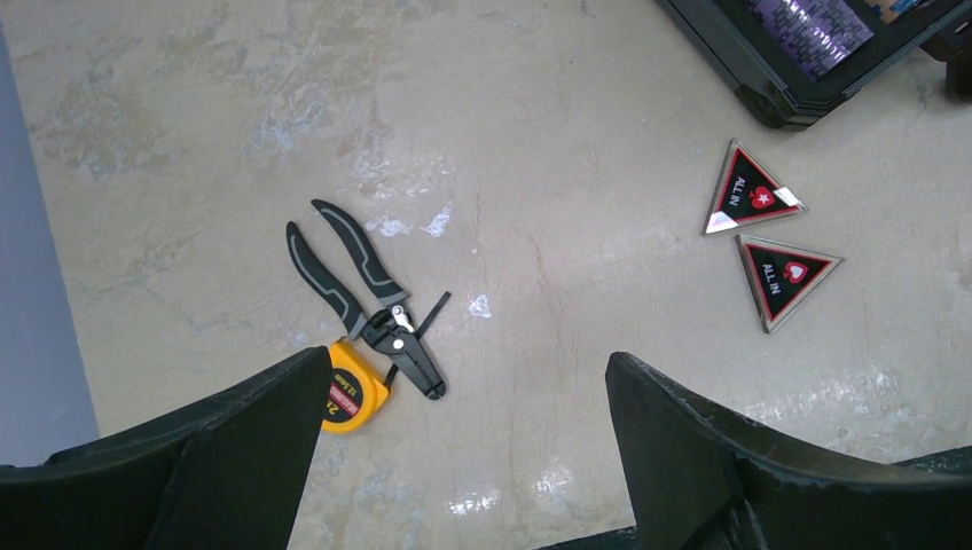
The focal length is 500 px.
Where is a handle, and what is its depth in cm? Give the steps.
Location: (390, 292)
Edge pixels: (326, 202), (397, 303)
Size in pixels = √((397 - 326)² + (303 - 202)²) = 123 px
Actual size ≈ 9.6 cm
Distance = focal length × actual size / size in pixels = 500 × 9.6 / 123 = 39.0 cm
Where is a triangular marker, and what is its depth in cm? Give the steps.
Location: (788, 269)
Edge pixels: (744, 235), (805, 296)
Size in pixels = √((805 - 744)² + (296 - 235)²) = 86 px
Actual size ≈ 5.8 cm
Distance = focal length × actual size / size in pixels = 500 × 5.8 / 86 = 33.7 cm
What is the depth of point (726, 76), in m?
0.335
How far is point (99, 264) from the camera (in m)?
0.413
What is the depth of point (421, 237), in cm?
37.6
